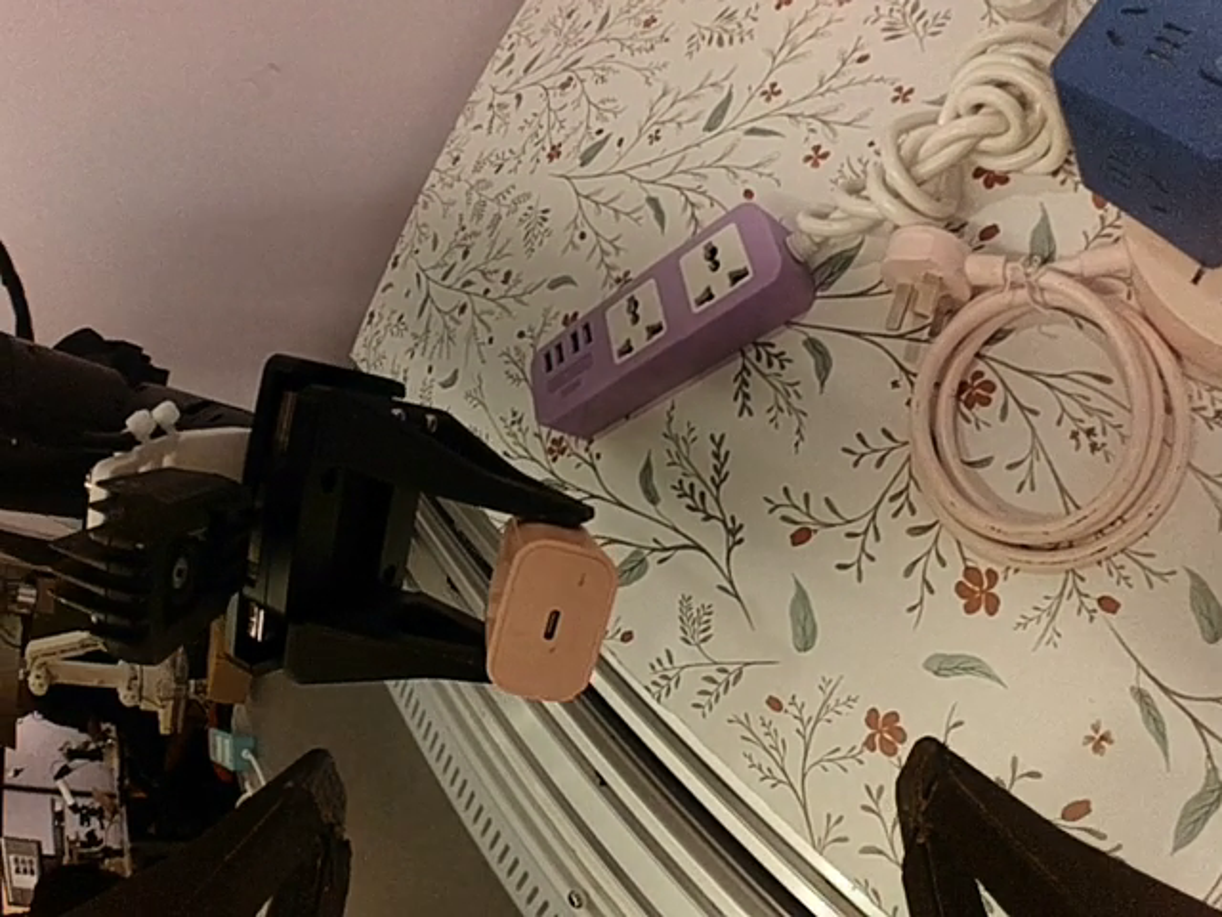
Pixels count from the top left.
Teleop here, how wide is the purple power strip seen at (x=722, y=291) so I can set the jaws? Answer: Around 5.7 cm
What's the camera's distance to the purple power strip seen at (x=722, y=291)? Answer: Around 27.6 cm
